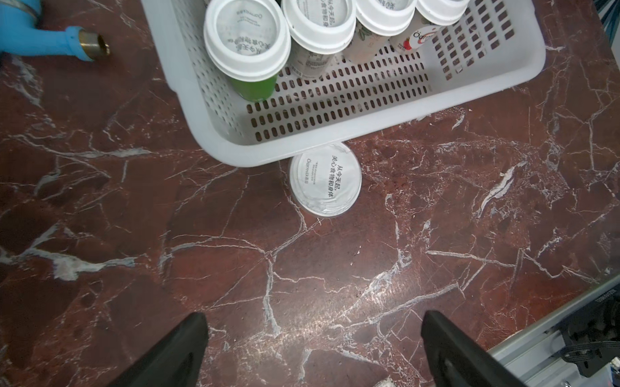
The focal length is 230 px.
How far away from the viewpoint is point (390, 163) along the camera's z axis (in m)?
0.30

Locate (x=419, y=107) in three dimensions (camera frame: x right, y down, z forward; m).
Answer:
(0.091, -0.067, 0.186)

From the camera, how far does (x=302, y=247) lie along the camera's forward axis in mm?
259

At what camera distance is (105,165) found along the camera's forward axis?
229 millimetres

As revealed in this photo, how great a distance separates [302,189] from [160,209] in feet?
0.49

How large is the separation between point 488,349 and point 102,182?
48.8 cm

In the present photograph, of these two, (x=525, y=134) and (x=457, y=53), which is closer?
(x=457, y=53)

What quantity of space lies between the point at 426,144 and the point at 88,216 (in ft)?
1.30

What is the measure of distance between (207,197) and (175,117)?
8.9 cm

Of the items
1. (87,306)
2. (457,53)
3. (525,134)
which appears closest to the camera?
(87,306)

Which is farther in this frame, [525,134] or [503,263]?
[525,134]

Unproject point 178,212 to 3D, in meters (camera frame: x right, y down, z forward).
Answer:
(-0.137, 0.018, 0.238)

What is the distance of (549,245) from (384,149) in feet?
0.96

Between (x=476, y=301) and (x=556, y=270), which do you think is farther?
(x=556, y=270)

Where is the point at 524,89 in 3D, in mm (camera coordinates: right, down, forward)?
(350, -159, 361)

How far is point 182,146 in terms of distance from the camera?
246 mm

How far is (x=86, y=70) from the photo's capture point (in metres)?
0.24

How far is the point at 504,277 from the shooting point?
31.0cm

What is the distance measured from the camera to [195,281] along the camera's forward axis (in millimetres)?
234

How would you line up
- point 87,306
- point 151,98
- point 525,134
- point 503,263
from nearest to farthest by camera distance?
point 87,306 < point 151,98 < point 503,263 < point 525,134

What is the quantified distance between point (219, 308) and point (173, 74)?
0.667 ft

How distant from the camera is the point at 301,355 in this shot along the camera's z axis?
0.807 feet

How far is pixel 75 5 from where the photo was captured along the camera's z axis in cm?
24.1
